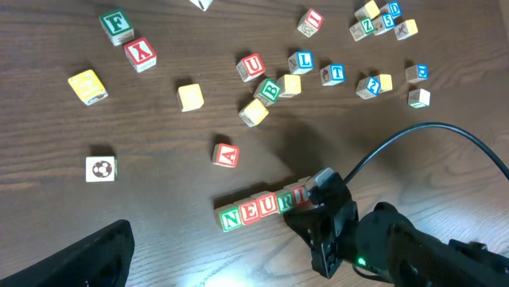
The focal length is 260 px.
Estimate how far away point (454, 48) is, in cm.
65.1
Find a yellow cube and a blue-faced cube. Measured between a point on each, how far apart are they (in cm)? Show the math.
Yellow cube: at (189, 96), depth ≈ 36.5 cm
Blue-faced cube: at (301, 63), depth ≈ 43.6 cm
Gap in the image plane ≈ 18.3 cm
Depth gap = 43.6 - 36.5 = 7.1 cm
Total distance = √(gap in the image plane² + depth gap²) = √(18.3² + 7.1²) = 19.6 cm
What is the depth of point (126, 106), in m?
0.36
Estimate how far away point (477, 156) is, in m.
0.65
